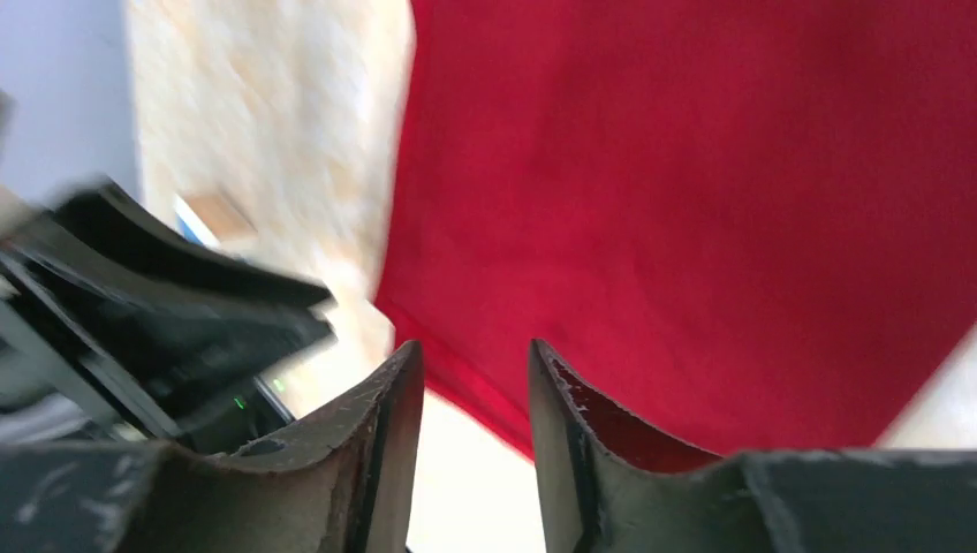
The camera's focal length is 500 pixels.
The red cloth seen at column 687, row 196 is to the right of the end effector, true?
Yes
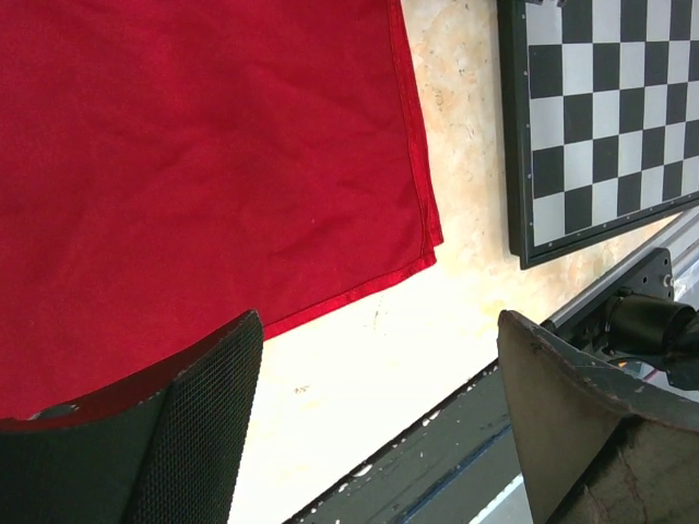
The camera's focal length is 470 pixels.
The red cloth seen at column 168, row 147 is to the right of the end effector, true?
No
